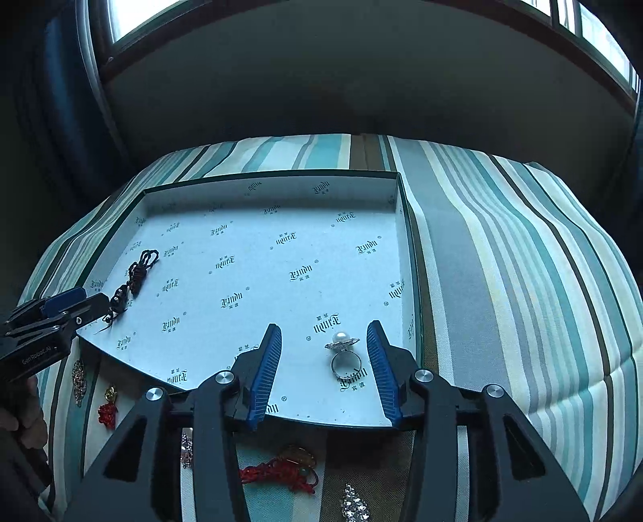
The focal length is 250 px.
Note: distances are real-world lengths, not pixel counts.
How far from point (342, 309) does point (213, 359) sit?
3.90 inches

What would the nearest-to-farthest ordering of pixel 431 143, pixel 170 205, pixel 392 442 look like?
pixel 392 442 → pixel 170 205 → pixel 431 143

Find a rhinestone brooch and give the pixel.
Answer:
[356,506]

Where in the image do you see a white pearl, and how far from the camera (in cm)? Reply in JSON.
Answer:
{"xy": [344, 353], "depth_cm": 14.8}

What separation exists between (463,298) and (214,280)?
20.5 cm

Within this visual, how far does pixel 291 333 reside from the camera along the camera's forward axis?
0.535 feet

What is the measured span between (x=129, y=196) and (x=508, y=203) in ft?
2.18

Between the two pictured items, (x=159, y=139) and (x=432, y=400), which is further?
(x=159, y=139)

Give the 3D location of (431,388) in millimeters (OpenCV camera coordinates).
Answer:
(35, 39, 68)

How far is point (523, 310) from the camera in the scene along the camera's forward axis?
153 mm

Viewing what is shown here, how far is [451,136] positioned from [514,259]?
0.55 metres

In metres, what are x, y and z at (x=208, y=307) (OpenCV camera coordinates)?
(-0.092, 0.031, 0.180)

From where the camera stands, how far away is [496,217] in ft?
0.73

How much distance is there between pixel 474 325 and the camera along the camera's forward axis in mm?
154

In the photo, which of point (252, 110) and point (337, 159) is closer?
point (337, 159)

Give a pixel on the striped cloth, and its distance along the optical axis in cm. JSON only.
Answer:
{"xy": [502, 261], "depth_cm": 18.5}

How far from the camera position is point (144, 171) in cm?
44.1

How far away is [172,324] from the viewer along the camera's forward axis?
0.565 ft

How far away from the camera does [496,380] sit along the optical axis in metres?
0.12

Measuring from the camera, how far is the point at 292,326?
0.547ft
